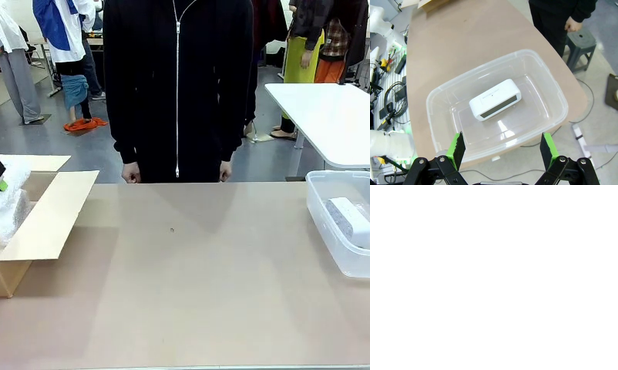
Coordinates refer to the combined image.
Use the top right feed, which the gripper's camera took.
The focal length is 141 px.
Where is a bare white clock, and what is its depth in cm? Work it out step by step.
Pixel: (495, 99)
Edge pixels: (472, 112), (517, 87)
Size in pixels = √((517 - 472)² + (112 - 87)²) = 51 px
Physical size ≈ 13.1 cm
Distance = focal length · physical size / size in pixels = 141 · 13.1 / 51 = 36.2 cm
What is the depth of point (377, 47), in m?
0.934
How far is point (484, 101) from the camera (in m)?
0.356
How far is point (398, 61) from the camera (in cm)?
85.1
